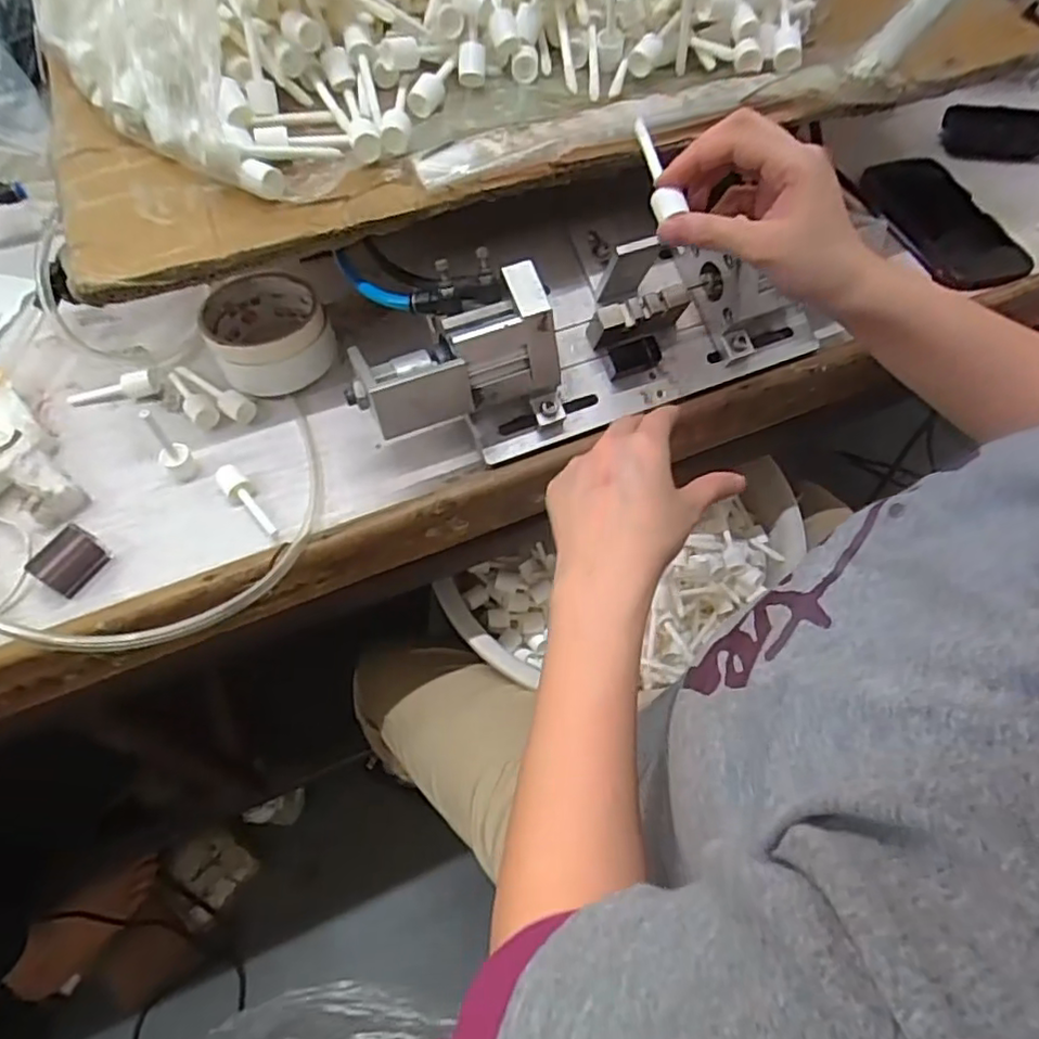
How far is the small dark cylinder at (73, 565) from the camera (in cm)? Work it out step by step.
Opposite edges: (44, 585), (93, 536)
Real size ≈ 4.5 cm
Size in the image = √((93 - 44)² + (585 - 536)²) = 69 px
Focal length ≈ 690 px
Distance from the camera = focal length × real size / size in the image = 690 × 4.5 / 69 = 45.0 cm
